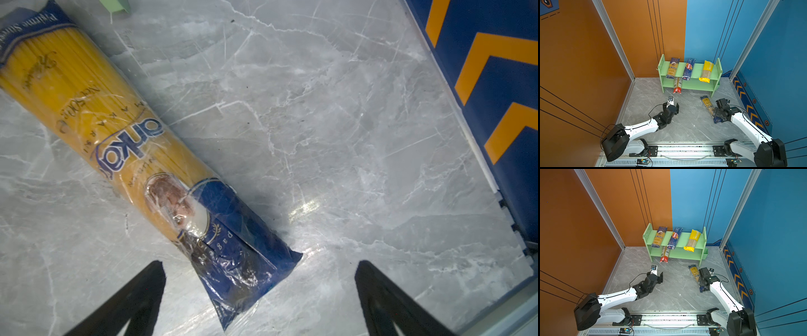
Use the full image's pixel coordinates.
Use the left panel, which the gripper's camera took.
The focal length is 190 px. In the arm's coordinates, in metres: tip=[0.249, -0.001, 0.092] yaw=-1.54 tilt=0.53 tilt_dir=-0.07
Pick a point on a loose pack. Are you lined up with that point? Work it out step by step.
Loose pack: at (116, 124)
Going straight down, the gripper lands at: (256, 237)
Offset right in the picture ≈ -0.104 m
Offset up in the picture ≈ 0.078 m
Picture right, in the arm's axes = (cos(yaw), sin(yaw)) = (cos(-1.54), sin(-1.54)) = (0.031, -1.000)
Picture up, in the arm's axes = (-sin(yaw), cos(yaw)) = (1.000, 0.031)
Move = offset right · picture right + offset up · picture up = -0.104 · (0.031, -1.000) + 0.078 · (1.000, 0.031) = (0.075, 0.106) m
Goal = tip + move = (0.249, -0.001) + (0.075, 0.106) = (0.324, 0.105) m
Distance to move = √(0.075² + 0.106²) = 0.130 m
Lined up (within 0.02 m)? 0.130 ≥ 0.02, so no
